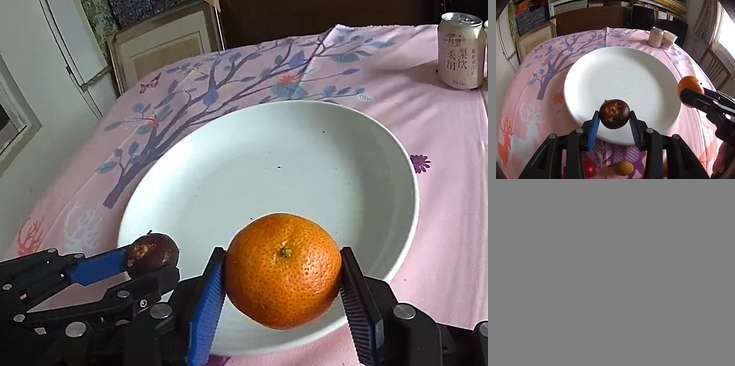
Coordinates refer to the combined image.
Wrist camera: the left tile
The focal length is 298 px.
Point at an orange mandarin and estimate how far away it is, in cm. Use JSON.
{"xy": [284, 270], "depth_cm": 9.5}
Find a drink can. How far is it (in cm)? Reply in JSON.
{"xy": [460, 51], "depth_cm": 28.3}
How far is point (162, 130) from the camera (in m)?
0.42
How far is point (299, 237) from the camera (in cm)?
10.3
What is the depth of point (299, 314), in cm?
9.4
